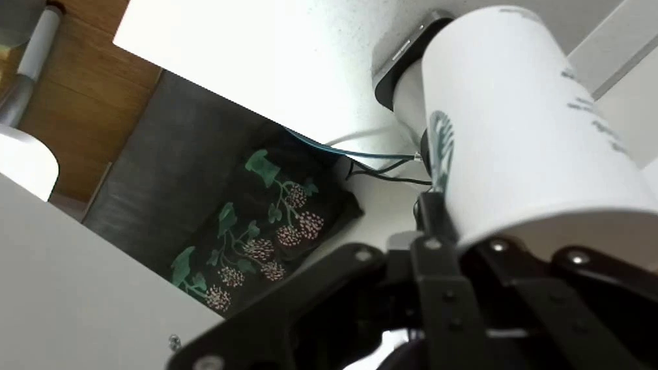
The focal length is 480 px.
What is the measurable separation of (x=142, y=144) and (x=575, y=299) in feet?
4.364

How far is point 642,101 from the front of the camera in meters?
0.670

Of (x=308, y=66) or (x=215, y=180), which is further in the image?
(x=215, y=180)

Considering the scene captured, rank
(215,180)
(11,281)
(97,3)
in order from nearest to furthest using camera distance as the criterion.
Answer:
(11,281)
(215,180)
(97,3)

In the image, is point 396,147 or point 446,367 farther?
point 396,147

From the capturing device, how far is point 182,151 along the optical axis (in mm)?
1322

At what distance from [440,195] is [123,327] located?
0.610 ft

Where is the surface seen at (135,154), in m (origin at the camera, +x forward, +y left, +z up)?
(1.319, 0.523, 0.083)

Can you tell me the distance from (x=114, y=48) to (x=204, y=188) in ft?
2.116

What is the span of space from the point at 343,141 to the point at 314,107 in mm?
91

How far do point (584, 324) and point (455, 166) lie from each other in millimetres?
69

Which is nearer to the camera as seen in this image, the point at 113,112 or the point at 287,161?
the point at 287,161

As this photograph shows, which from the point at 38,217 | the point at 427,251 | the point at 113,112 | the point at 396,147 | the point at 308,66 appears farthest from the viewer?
the point at 113,112

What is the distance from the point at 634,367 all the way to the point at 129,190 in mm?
1464

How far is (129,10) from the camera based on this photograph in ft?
2.228

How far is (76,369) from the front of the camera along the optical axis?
8.62 inches

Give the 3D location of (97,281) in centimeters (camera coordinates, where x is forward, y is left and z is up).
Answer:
(25.2, 11.9, -5.0)

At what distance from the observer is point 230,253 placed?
1.343 meters

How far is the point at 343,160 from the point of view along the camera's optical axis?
134.0 cm

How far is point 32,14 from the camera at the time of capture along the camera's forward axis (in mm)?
1541

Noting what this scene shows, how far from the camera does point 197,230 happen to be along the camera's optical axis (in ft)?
5.009

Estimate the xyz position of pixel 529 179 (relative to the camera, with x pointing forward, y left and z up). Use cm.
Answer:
(12.9, -5.5, 0.2)

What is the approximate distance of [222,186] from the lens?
4.659 feet
